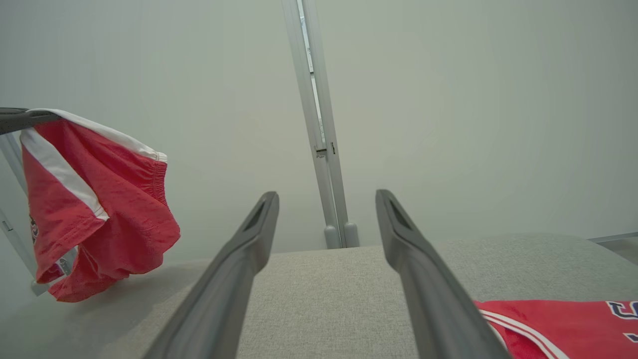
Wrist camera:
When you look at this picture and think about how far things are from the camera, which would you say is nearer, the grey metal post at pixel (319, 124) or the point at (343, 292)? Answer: the point at (343, 292)
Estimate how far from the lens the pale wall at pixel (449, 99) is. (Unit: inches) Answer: ~21.0in
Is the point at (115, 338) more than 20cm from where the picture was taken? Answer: yes
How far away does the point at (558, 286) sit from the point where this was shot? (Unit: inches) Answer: ~11.3in
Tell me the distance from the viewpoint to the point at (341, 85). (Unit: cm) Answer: ~55.0cm
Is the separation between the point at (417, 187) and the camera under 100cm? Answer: yes
